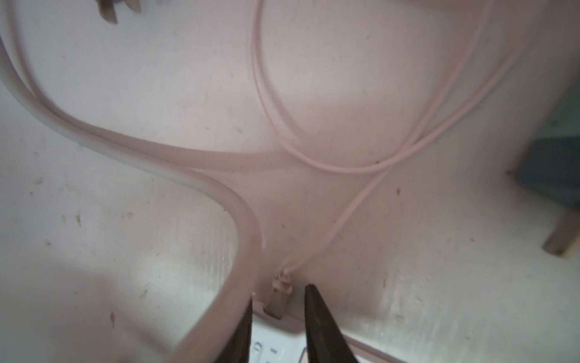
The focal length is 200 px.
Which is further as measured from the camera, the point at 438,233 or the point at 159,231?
the point at 159,231

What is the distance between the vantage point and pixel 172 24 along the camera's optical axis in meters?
0.09

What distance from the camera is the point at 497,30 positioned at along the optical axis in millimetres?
68

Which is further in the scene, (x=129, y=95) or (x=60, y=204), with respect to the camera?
(x=60, y=204)

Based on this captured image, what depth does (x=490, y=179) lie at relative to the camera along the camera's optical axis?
7.4 centimetres

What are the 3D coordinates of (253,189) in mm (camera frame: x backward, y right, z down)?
(-95, -12, 4)

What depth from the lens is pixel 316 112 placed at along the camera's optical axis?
0.08m

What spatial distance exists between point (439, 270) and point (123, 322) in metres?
0.17

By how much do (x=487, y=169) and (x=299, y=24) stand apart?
87 mm

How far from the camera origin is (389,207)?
8.3cm

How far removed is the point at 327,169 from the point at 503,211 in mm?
65

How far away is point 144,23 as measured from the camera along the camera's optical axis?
95mm

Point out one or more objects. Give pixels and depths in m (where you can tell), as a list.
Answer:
- thick grey cord (154, 164)
- plug (278, 298): 0.097 m
- thin pink cable (345, 214)

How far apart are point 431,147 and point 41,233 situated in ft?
0.73

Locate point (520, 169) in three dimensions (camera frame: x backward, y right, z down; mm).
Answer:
(-71, 85, -4)

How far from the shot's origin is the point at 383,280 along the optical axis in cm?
8.8

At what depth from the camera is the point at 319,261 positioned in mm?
93

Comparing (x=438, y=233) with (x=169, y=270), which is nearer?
(x=438, y=233)
